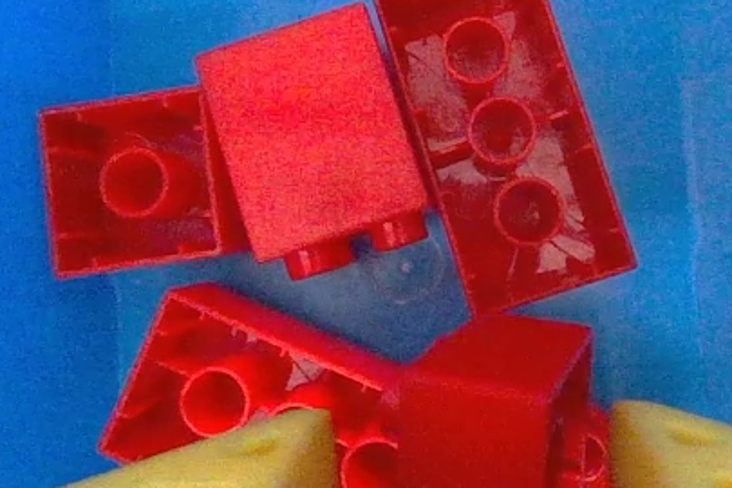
need to line up on the red lego at column 523, row 190, how much each way
1.0 cm to the right, then 1.0 cm up
How far forward of the tool tip is the red lego at column 523, row 190, along the tool axis?
[A] 10.5 cm [B] 5.4 cm
[B] 5.4 cm
